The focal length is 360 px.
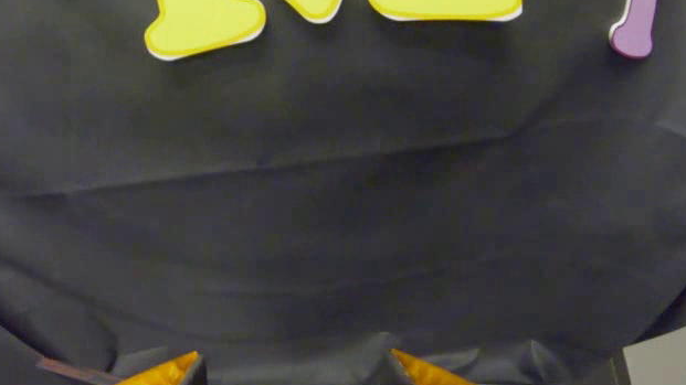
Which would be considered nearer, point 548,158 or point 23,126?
point 23,126

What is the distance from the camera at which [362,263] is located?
571 millimetres

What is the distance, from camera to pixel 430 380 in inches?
4.64

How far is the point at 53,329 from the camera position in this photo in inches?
25.45

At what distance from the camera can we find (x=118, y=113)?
1.138 feet

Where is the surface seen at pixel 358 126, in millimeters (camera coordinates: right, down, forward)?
(19, -87, 399)

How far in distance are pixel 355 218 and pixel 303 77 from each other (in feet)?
0.79

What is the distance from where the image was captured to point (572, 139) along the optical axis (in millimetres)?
432

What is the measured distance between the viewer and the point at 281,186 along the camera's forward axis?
0.45 meters

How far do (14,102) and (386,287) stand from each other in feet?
2.27

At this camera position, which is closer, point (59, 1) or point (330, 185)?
point (59, 1)

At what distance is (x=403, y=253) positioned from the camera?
0.56 metres

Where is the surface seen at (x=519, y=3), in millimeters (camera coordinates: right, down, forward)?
(191, -229, 284)

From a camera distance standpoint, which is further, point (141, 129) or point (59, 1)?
point (141, 129)

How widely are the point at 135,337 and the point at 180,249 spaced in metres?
0.48

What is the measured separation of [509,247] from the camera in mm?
583

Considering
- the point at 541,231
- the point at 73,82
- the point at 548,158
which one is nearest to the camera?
the point at 73,82

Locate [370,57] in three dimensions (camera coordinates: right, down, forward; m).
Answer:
(0.031, -0.158, 0.340)

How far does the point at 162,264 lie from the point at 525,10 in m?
0.68

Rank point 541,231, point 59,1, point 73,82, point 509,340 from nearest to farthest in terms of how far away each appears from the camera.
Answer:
point 59,1, point 73,82, point 541,231, point 509,340

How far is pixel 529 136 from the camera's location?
16.73 inches

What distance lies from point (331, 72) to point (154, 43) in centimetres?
18.7

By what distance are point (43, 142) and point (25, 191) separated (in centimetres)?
13.2
